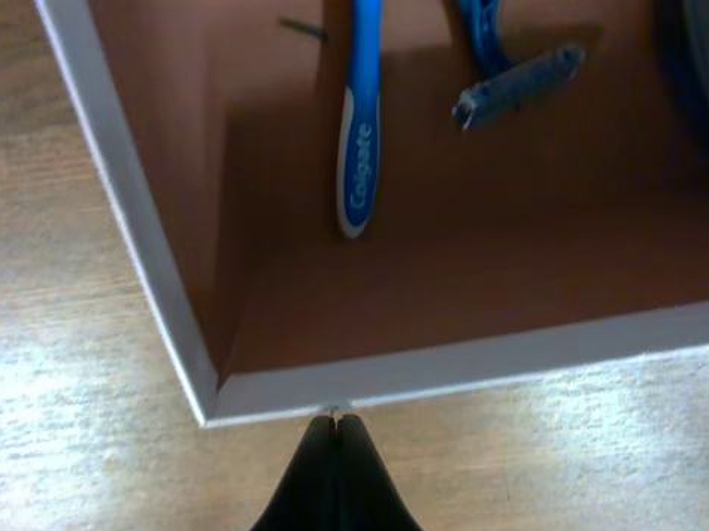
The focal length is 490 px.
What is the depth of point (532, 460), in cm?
21.7
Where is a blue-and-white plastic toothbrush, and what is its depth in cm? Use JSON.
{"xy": [358, 155], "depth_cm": 15.7}
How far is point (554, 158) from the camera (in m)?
0.164
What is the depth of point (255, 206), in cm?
16.8
